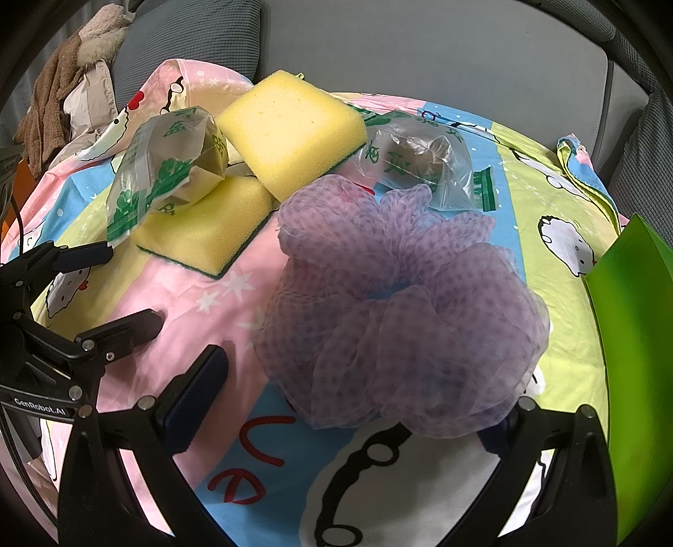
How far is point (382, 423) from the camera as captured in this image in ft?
0.29

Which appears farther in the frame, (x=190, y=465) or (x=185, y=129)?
(x=185, y=129)

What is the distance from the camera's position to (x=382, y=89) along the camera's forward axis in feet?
1.29

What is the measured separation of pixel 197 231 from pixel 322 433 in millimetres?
110

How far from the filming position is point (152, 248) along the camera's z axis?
0.14 m

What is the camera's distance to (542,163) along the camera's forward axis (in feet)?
0.86

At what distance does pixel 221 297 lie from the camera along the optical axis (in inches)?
4.95

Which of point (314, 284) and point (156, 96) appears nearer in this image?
point (314, 284)

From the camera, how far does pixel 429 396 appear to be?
0.07m

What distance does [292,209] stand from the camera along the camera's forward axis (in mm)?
102

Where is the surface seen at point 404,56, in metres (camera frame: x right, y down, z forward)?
(0.119, -0.396, 0.333)

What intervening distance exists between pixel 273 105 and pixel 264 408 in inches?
6.41

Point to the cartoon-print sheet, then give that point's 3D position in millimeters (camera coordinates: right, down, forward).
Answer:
(547, 202), at (216, -74, 194)

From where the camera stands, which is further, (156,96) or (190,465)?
(156,96)

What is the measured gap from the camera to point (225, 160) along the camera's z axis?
135 millimetres

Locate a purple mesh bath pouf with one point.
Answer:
(400, 303)

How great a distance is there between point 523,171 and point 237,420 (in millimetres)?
353

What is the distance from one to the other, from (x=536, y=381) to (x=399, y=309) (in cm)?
9.3

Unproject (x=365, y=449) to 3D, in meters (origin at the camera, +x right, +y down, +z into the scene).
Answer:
(0.010, 0.067, 0.083)
